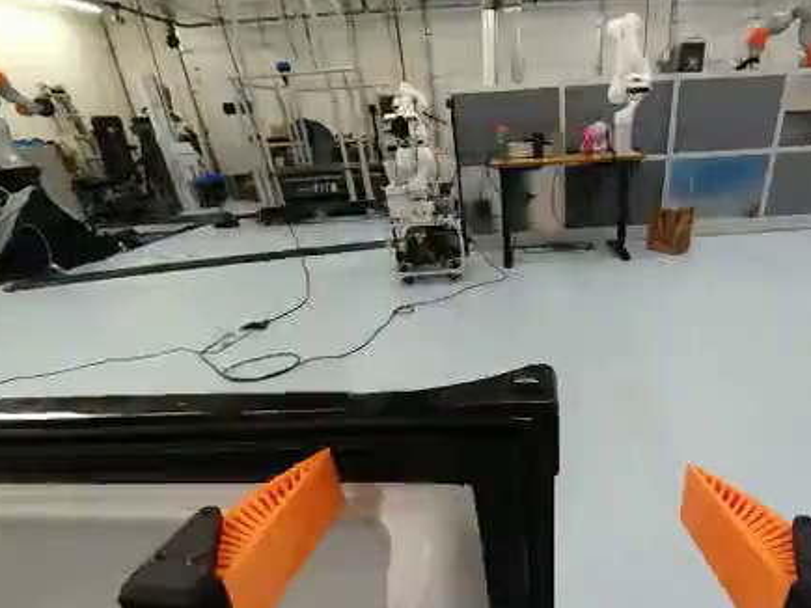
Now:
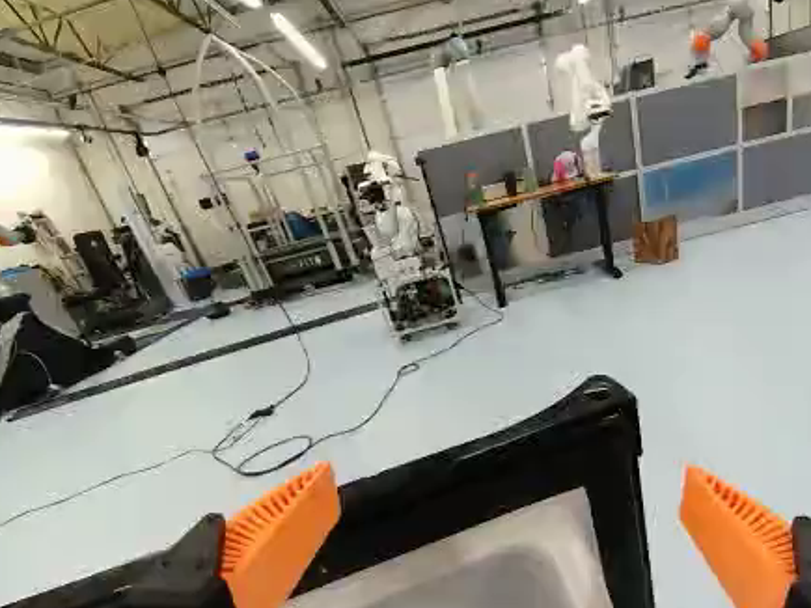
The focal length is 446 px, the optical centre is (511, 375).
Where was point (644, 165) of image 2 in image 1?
[674, 151]
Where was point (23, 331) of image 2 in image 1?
[30, 204]
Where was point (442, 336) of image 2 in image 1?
[443, 285]
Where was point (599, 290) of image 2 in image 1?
[606, 269]
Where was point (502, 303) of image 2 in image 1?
[508, 263]
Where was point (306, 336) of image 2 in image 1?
[310, 261]
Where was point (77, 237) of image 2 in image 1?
[95, 120]
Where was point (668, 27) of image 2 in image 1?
[731, 12]
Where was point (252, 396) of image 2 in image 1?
[247, 308]
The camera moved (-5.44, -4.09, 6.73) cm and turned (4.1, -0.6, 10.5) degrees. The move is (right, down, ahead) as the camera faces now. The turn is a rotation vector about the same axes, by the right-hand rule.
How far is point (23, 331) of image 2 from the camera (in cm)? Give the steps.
Match in image 1: (30, 204)
Lens distortion: too large to triangulate
Depth by eye ≈ 364.0 cm
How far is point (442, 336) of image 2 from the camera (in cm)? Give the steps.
Match in image 1: (443, 285)
Lens distortion: small
Without the rotation = (443, 285) rotated by (-4.1, 0.6, -10.5) degrees = (436, 331)
Parallax in x = 436 - 442 = -6 px, too small to triangulate
Depth by eye ≈ 301.0 cm
